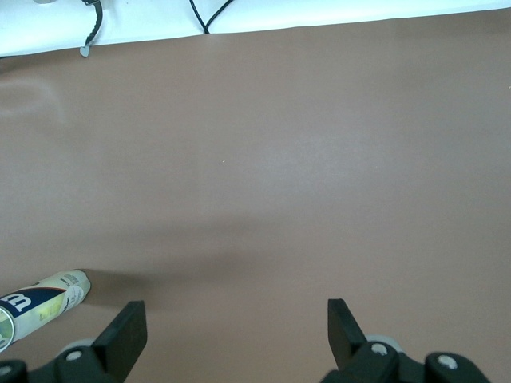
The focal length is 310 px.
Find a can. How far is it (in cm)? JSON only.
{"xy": [29, 307], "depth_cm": 47.7}
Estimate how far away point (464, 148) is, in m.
0.623
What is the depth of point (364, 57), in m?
0.626
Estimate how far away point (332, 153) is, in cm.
63.1
